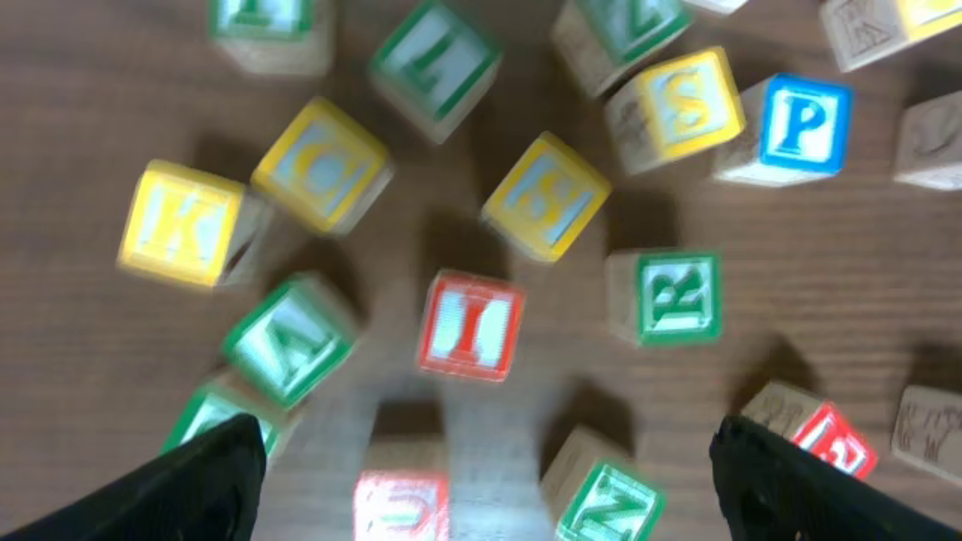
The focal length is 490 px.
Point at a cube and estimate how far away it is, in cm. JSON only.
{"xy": [325, 170], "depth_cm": 15.2}
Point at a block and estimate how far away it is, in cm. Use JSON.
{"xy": [543, 205], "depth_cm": 15.9}
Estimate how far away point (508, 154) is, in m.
0.187
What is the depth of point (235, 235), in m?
0.154
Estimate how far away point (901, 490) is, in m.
0.205
